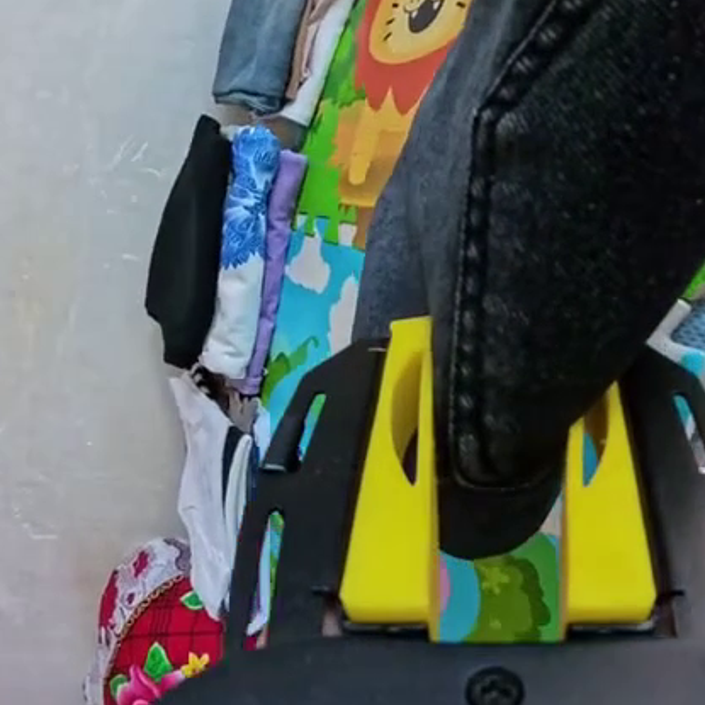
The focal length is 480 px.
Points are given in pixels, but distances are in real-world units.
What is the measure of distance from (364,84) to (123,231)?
0.73m

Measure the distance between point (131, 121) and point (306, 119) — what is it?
20.35 inches

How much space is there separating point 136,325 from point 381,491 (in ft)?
4.06

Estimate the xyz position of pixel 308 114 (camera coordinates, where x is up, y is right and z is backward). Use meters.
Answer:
(0.415, -0.098, -0.802)

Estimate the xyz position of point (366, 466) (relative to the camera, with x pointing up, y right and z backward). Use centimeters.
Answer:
(-2.0, 0.2, -8.5)

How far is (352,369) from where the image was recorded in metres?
0.10

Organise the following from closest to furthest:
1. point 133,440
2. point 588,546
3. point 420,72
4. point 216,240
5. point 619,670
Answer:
point 619,670 → point 588,546 → point 420,72 → point 216,240 → point 133,440

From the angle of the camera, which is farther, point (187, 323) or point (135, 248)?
point (135, 248)

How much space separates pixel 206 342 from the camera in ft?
2.93

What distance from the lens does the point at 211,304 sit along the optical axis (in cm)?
86.4

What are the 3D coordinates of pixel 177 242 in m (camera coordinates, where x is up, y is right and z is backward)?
(0.207, -0.355, -0.932)

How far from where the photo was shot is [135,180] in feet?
3.54

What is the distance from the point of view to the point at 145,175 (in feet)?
3.56

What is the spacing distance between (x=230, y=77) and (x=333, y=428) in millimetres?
999

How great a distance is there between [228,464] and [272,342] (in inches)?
9.23

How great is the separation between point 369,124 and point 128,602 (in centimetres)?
122.7

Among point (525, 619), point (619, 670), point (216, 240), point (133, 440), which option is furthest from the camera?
point (133, 440)

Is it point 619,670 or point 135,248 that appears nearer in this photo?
point 619,670

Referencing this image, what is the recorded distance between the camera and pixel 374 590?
68 millimetres

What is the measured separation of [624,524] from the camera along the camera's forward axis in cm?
6.5

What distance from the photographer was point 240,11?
0.87 m

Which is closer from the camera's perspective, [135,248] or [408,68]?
[408,68]

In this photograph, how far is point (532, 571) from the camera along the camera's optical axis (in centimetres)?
38.2
